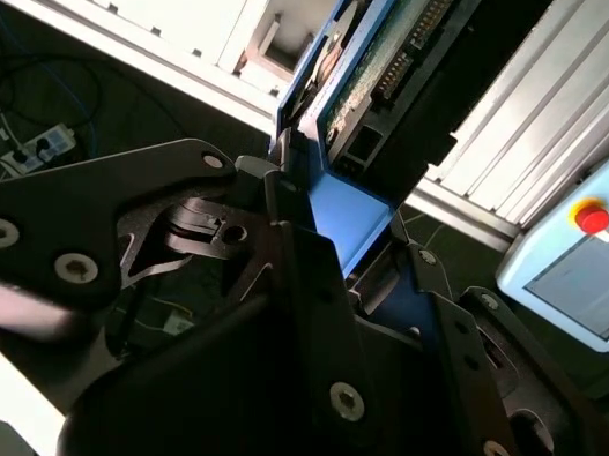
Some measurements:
Operator: Which is further into the scene, the point at (x=108, y=111) or the point at (x=246, y=252)?
Robot: point at (x=108, y=111)
Operator: How far do you reckon the point at (x=108, y=111) is from the point at (x=246, y=252)? [cm] Number only.
Robot: 132.9
Operator: The point at (x=398, y=166) closer than 20 centimeters to the lens?
Robot: yes
Operator: What is the depth value of the point at (x=455, y=111)? [cm] Number only.
Robot: 11.4
